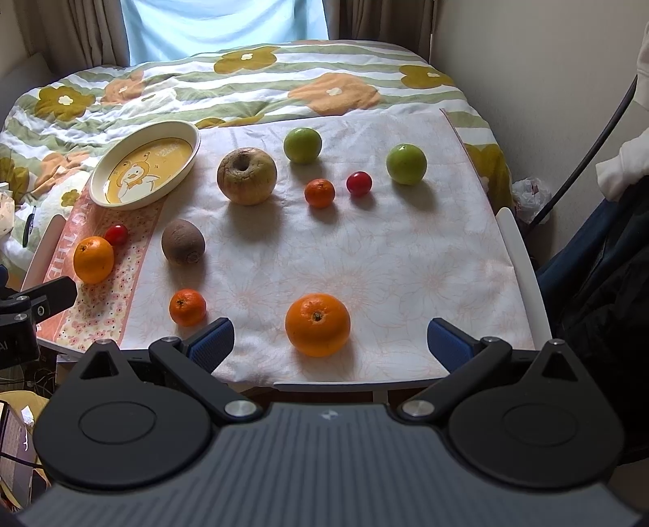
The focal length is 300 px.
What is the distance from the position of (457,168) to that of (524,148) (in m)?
0.654

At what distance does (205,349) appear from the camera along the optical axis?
0.101 meters

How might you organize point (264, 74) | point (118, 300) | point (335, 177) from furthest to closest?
point (264, 74) → point (335, 177) → point (118, 300)

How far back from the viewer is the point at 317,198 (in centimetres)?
35.5

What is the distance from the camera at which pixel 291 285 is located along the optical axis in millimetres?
313

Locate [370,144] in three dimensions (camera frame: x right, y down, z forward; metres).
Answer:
(0.066, -0.163, 0.443)

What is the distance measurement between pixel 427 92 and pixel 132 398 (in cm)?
105.6

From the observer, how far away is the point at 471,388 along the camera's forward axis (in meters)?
0.064

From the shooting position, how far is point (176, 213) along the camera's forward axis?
365 millimetres

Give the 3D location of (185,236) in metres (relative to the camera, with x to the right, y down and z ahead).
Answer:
(-0.155, -0.015, 0.305)

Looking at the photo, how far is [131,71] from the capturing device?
3.380 ft

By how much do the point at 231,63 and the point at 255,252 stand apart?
41.37 inches

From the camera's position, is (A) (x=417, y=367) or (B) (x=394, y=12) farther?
(B) (x=394, y=12)

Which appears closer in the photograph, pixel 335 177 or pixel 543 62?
pixel 335 177

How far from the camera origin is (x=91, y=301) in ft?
0.952

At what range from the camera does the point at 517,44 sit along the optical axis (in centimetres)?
67.7

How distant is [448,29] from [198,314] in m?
1.496

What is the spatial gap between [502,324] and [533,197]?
2.295 ft

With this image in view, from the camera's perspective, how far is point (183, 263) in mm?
302

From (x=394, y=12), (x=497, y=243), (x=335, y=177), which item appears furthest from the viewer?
(x=394, y=12)

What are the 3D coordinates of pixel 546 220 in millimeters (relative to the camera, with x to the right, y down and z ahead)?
(691, -95, 768)

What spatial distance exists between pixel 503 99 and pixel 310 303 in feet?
3.470

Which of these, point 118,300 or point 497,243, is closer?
point 118,300
